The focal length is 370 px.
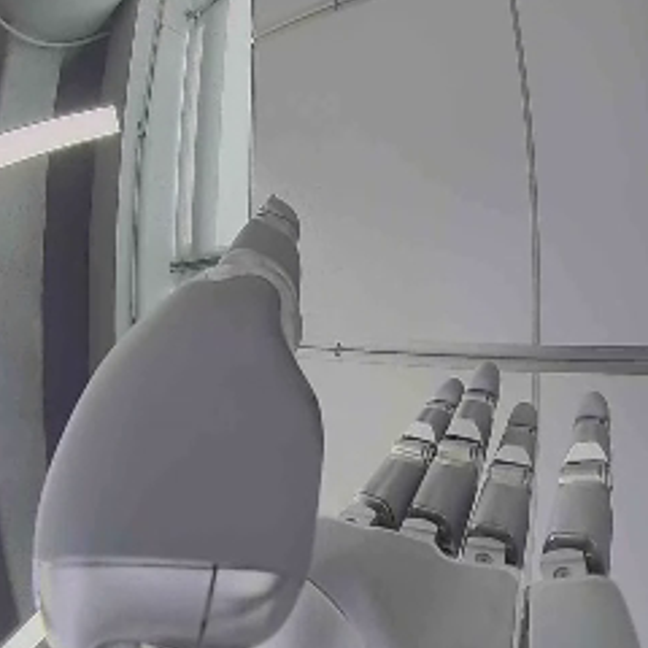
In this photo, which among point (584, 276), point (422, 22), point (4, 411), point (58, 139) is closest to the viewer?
point (584, 276)

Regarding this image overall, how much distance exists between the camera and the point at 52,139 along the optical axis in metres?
1.13

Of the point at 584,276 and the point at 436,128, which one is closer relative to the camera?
the point at 584,276

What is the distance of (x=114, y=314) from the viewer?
5.770 ft

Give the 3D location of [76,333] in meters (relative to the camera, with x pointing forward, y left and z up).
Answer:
(1.903, 1.471, -0.050)

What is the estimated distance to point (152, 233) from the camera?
1855 mm

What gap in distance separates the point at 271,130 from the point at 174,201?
1018 mm

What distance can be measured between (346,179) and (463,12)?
0.51 meters

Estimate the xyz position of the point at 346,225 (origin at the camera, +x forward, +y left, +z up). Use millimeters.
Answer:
(1045, -66, 228)

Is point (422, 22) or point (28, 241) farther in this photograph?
point (28, 241)

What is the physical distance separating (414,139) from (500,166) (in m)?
0.24

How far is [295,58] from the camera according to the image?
109.5 centimetres

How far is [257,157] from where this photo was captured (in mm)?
1178

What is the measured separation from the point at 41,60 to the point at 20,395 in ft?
5.61

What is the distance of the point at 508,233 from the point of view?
0.81 metres

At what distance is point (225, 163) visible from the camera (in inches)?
70.34

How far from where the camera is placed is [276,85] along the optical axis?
1.14 meters

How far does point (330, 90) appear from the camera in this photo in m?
1.04

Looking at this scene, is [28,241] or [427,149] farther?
[28,241]

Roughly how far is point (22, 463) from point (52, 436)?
0.845ft

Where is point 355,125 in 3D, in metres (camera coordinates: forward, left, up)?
(1.009, -0.090, 0.463)

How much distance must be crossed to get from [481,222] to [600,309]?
0.33 m

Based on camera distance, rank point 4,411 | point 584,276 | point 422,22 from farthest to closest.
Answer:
point 4,411, point 422,22, point 584,276
